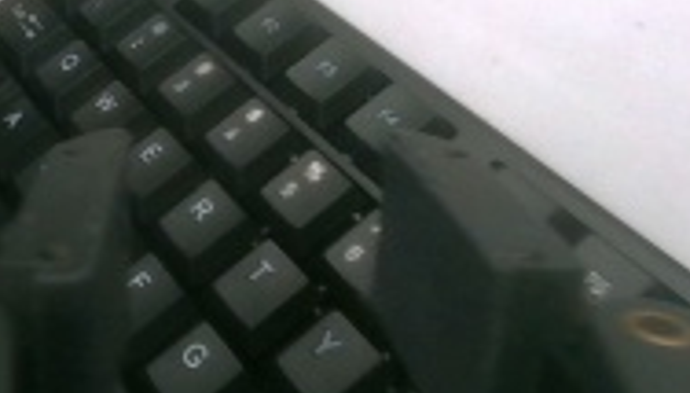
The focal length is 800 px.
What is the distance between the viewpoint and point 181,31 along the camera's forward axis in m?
0.18

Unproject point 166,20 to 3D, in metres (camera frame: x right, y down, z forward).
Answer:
(-0.042, -0.042, 0.185)

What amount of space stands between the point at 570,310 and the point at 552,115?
11.7 cm

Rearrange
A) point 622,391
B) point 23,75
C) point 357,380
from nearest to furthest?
point 622,391
point 357,380
point 23,75

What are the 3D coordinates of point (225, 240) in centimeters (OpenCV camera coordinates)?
(-2.3, 0.9, 15.4)

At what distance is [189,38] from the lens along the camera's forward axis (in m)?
0.18

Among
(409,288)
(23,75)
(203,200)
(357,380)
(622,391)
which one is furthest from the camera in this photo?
(23,75)

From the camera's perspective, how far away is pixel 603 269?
0.14 meters

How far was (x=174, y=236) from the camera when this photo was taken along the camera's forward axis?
0.15 meters

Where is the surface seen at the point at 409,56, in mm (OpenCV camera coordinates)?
(15, -34, 200)

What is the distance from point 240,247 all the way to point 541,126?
7.4cm

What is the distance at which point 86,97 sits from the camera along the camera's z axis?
6.99 inches

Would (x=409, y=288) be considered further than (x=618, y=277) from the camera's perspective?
No

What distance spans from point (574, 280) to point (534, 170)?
81 millimetres

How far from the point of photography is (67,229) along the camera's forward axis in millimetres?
75

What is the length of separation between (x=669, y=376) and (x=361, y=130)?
10.0cm

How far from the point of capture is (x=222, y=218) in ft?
0.51

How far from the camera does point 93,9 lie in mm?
190

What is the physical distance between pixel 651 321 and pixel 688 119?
12.1 centimetres

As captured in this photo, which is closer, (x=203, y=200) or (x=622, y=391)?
(x=622, y=391)

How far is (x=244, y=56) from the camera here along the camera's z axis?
0.18m

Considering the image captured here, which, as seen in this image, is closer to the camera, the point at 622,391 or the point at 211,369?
the point at 622,391
